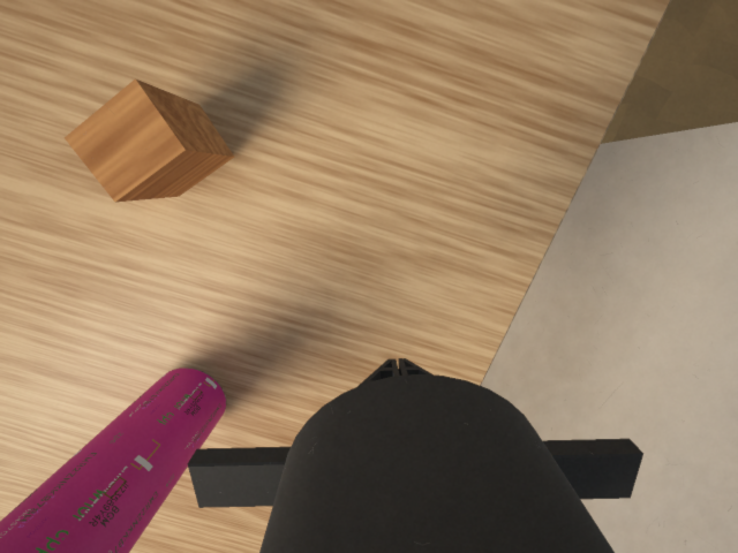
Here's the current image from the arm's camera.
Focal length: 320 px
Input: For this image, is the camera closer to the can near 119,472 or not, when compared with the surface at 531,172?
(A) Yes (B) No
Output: (A)
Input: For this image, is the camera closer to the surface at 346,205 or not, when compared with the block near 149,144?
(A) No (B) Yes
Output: (A)
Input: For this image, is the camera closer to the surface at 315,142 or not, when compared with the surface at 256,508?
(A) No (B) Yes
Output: (B)
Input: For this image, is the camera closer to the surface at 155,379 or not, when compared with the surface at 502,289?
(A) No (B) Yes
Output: (A)
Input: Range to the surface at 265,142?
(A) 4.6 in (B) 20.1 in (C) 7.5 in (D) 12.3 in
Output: (C)
